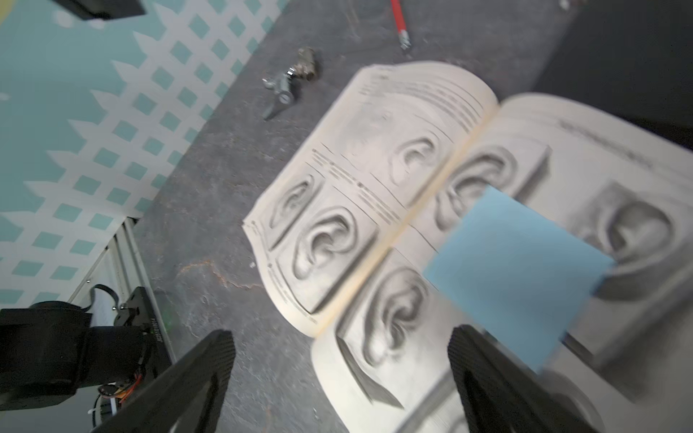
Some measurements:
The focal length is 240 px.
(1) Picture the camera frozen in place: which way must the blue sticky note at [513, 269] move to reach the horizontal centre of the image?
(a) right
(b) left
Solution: (b) left
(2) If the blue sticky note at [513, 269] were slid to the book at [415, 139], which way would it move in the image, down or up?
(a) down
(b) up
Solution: (b) up
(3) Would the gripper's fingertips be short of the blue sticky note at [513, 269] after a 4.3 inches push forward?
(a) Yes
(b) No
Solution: (b) No
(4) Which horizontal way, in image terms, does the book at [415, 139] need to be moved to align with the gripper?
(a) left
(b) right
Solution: (a) left
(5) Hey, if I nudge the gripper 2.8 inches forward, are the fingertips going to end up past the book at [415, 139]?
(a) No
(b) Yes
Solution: (a) No
